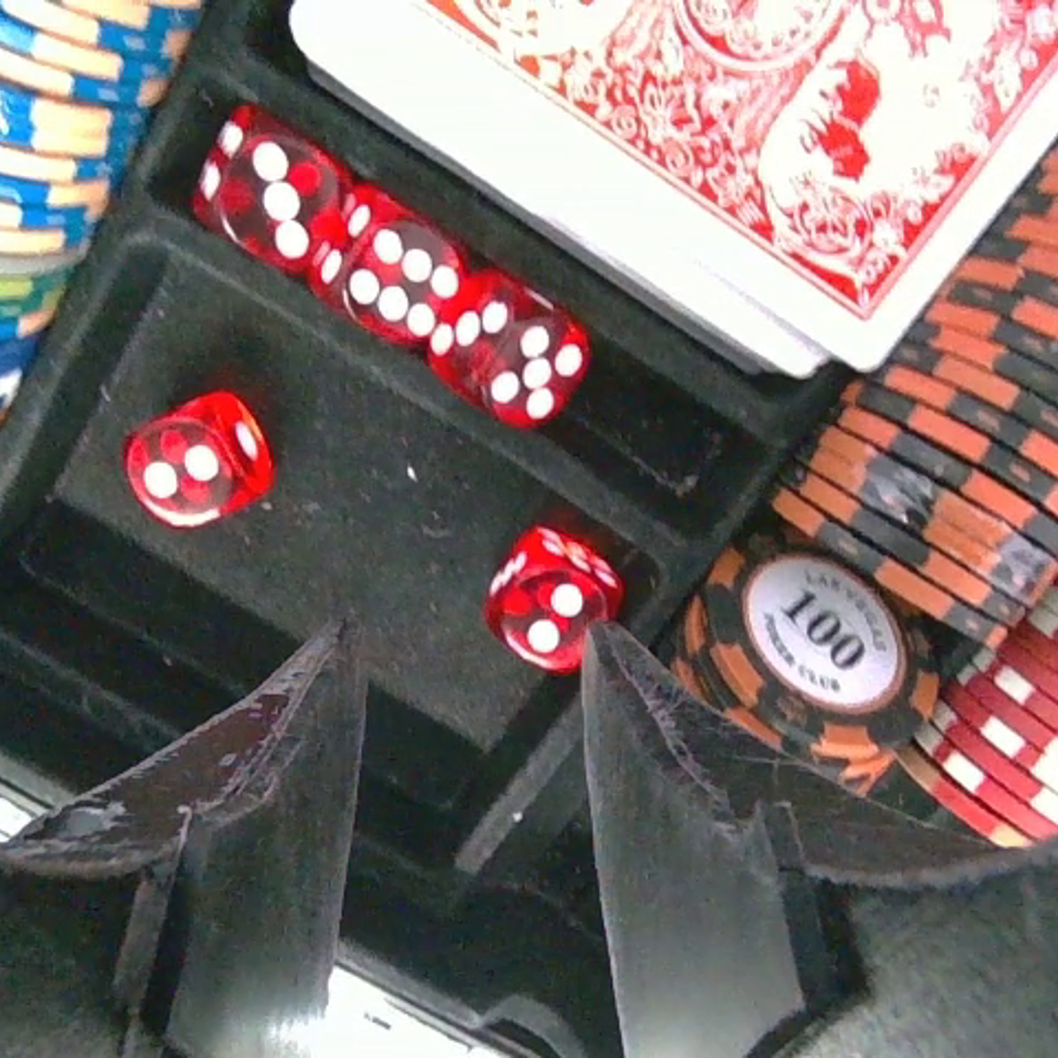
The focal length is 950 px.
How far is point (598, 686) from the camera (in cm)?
12.5
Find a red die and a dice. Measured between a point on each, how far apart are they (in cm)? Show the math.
Red die: at (199, 463), depth ≈ 14.7 cm
Dice: at (272, 181), depth ≈ 13.2 cm
Difference in the image plane ≈ 4.1 cm
Depth difference = 14.7 - 13.2 = 1.5 cm
Distance = √(difference in the image plane² + depth difference²) = √(4.1² + 1.5²) = 4.4 cm
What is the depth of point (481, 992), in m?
0.157
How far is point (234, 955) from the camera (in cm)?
6.6
